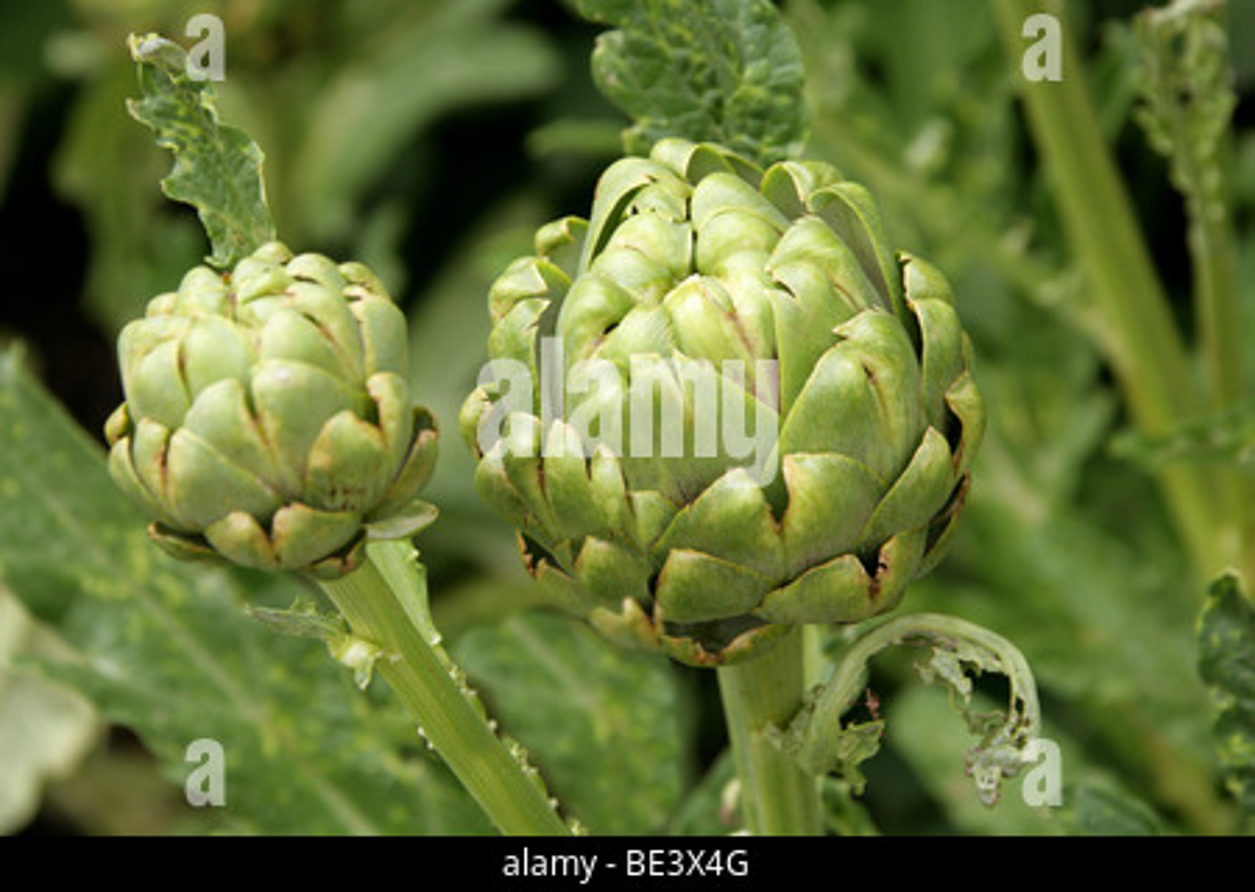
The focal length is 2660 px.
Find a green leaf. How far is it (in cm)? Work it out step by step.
Pixel: (941, 670)
Edges: (779, 731), (1036, 689)
Span in pixels = sqrt((1036 - 779)**2 + (731 - 689)**2) = 260 px
Physical span ~ 5.3 cm
Distance from the camera = focal length * physical span / span in pixels = 2660 * 5.3 / 260 = 54.2 cm
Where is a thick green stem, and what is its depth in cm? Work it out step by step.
Pixel: (442, 703)
Edges: (350, 575), (539, 834)
Span in pixels = sqrt((539 - 350)**2 + (834 - 575)**2) = 321 px
Physical span ~ 6.4 cm
Distance from the camera = focal length * physical span / span in pixels = 2660 * 6.4 / 321 = 53.0 cm
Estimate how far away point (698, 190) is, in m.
0.53
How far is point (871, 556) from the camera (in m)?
0.52
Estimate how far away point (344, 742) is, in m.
0.69
